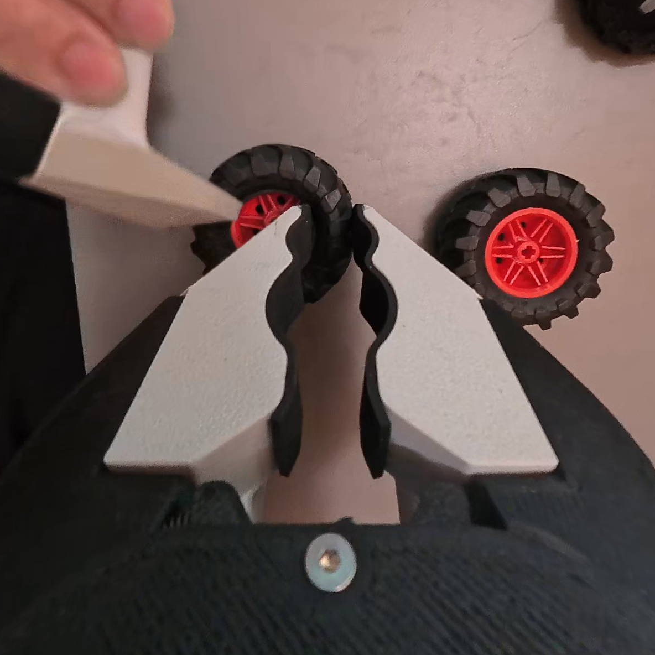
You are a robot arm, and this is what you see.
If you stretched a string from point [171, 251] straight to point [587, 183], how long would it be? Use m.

0.160 metres.

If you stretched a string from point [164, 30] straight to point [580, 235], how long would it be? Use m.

0.136 metres.

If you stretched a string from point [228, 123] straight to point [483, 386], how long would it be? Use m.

0.129 metres.

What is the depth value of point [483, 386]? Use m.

0.077 metres.

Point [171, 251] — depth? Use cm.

16.9 centimetres.

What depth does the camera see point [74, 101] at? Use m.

0.080 metres.

